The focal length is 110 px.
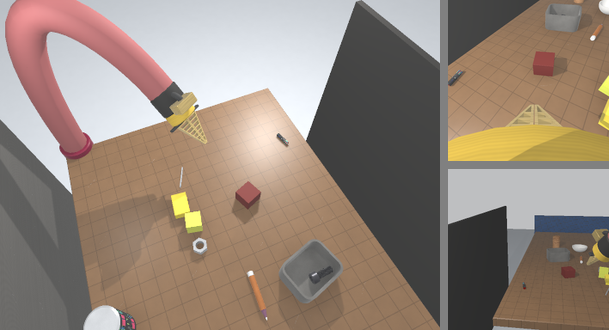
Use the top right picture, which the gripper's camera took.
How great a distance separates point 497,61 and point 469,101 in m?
0.127

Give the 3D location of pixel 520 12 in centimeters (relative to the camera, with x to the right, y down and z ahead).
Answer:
(-5.9, -54.5, 87.2)

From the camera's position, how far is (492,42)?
14.62 inches

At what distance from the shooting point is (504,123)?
0.699ft

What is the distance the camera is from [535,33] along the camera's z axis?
0.381 metres

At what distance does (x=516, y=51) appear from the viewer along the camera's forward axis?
33.2 centimetres

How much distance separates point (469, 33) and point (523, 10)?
0.504 metres

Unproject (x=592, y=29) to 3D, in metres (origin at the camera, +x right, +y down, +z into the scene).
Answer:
(0.226, -0.179, 0.364)

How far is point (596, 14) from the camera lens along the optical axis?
42.4 centimetres

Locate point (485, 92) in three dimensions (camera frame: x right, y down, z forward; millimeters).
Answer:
(-95, 27, 259)

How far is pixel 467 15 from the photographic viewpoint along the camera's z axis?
0.562m

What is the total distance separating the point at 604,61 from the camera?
27.6 cm

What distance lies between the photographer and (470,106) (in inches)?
9.53

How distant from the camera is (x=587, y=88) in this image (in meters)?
0.237
